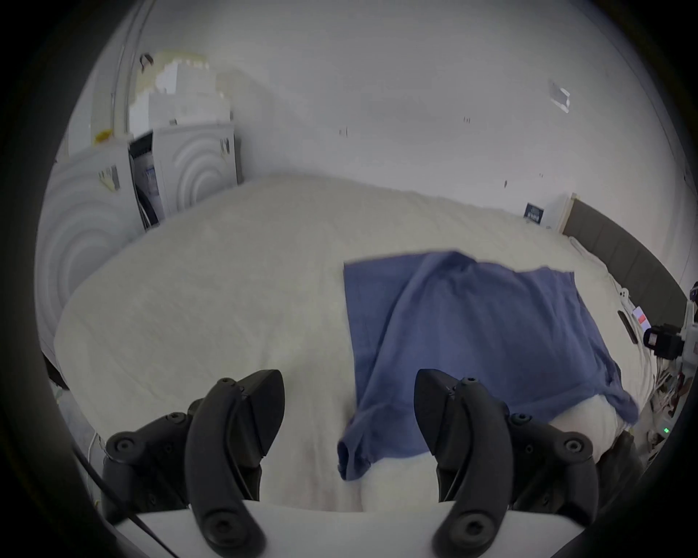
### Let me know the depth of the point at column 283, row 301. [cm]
The point at column 283, row 301 is at a depth of 28.1 cm.

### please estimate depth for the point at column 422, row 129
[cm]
The distance from the camera to the point at column 422, row 129 is 83.3 cm.

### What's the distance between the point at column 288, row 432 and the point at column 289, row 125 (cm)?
As the crow flies, the point at column 288, row 432 to the point at column 289, row 125 is 125.3 cm.

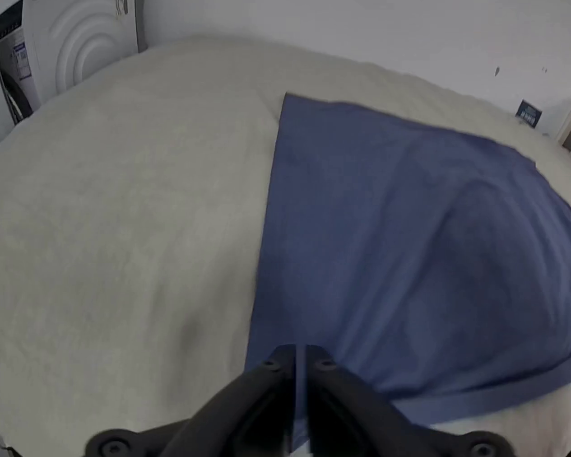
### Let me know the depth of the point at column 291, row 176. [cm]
The point at column 291, row 176 is at a depth of 26.6 cm.

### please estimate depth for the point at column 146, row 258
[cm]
The distance from the camera to the point at column 146, row 258 is 18.7 cm.

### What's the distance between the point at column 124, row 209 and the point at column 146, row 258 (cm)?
As the crow flies, the point at column 124, row 209 to the point at column 146, row 258 is 6.6 cm.

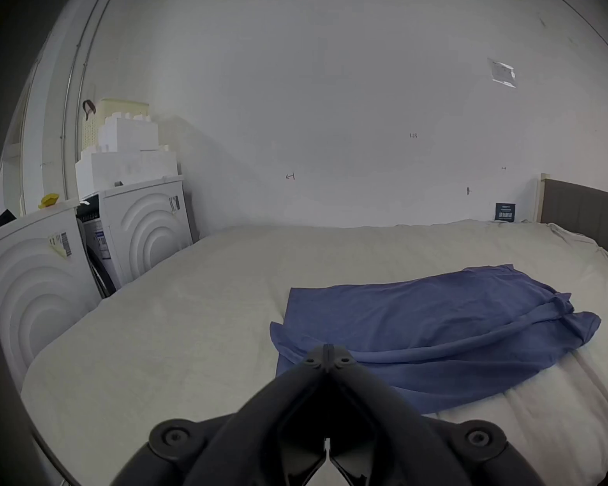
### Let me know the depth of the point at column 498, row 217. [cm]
The point at column 498, row 217 is at a depth of 97.4 cm.

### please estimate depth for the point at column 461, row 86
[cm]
The distance from the camera to the point at column 461, row 86 is 78.9 cm.

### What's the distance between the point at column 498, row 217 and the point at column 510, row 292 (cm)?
As the crow flies, the point at column 498, row 217 to the point at column 510, row 292 is 96.1 cm.

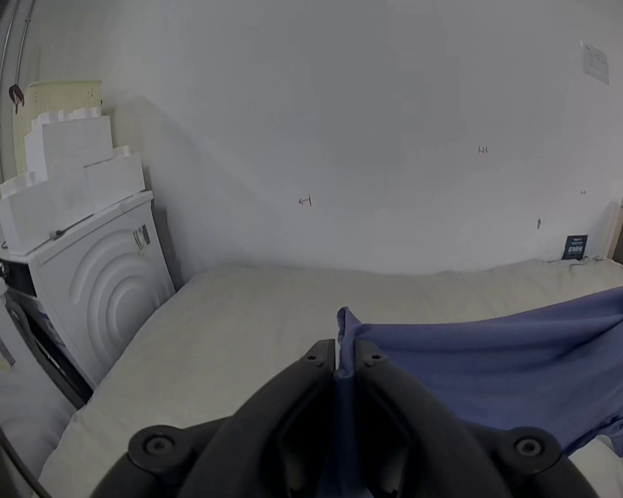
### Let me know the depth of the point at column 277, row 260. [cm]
The point at column 277, row 260 is at a depth of 101.0 cm.

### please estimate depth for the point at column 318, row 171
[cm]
The distance from the camera to the point at column 318, row 171 is 84.1 cm.

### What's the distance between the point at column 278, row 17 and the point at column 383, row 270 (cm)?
As the crow flies, the point at column 278, row 17 to the point at column 383, row 270 is 100.5 cm.

